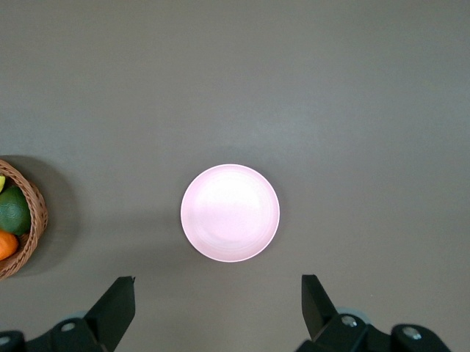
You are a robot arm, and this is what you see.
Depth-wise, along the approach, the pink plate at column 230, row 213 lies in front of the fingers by 0.41 meters.
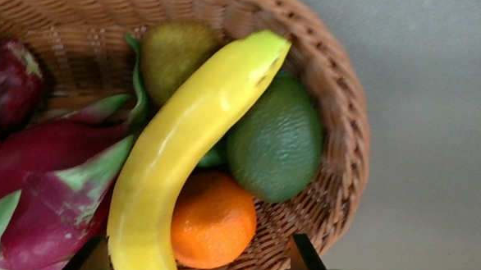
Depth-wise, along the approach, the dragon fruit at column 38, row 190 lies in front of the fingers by 0.03 meters.
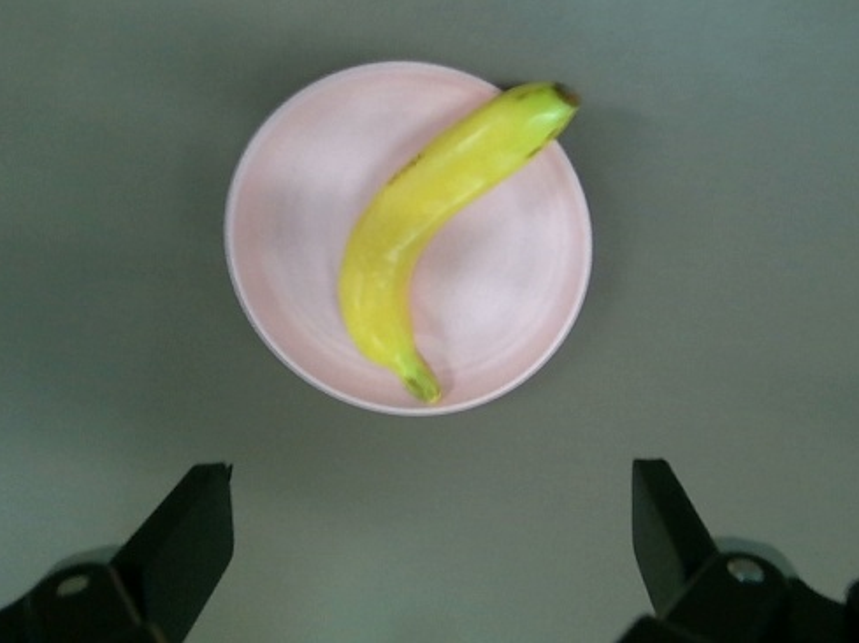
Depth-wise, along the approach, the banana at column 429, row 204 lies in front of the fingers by 0.18 meters.
